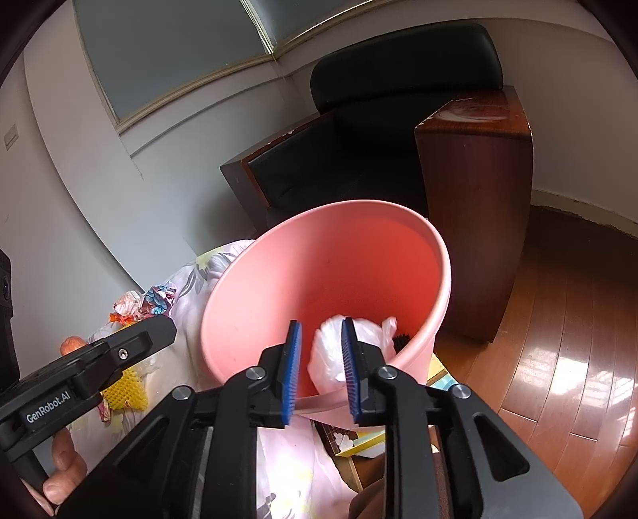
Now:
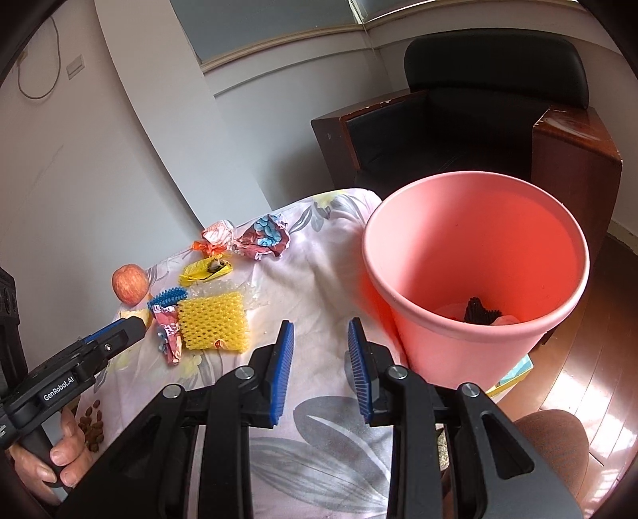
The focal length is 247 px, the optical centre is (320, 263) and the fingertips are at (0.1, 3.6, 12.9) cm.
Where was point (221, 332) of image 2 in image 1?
[127, 395]
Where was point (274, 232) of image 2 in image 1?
[161, 301]
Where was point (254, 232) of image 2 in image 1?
[147, 302]
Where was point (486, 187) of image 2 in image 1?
[346, 217]
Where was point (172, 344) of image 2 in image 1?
[101, 406]
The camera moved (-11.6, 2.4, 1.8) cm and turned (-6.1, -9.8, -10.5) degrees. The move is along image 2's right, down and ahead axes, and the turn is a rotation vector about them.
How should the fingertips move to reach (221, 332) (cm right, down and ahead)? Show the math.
In image 1: (127, 395)
Lens distortion: too large to triangulate
Depth by eye: about 22.5 cm
Right of the camera: about -9.8 cm
Down from the camera: about 6.9 cm
Offset = (right, down, depth) - fingertips = (-9.8, 6.9, 22.5) - (0.1, 3.6, 12.9) = (-9.9, 3.3, 9.6) cm
If I closed now, would that point be between the fingertips? no
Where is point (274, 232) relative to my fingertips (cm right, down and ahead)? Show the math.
In image 1: (161, 301)
Lens distortion: too large to triangulate
Depth by eye: about 31.5 cm
Right of the camera = (x - centre x) * depth / focal length = (274 - 320) * 31.5 / 247 = -5.9 cm
Down from the camera = (y - centre y) * depth / focal length = (232 - 263) * 31.5 / 247 = -4.0 cm
Offset = (right, down, depth) - fingertips = (-5.9, -4.0, 31.5) - (0.1, 3.6, 12.9) = (-6.0, -7.6, 18.6) cm
If I closed now, would that point be between the fingertips? no
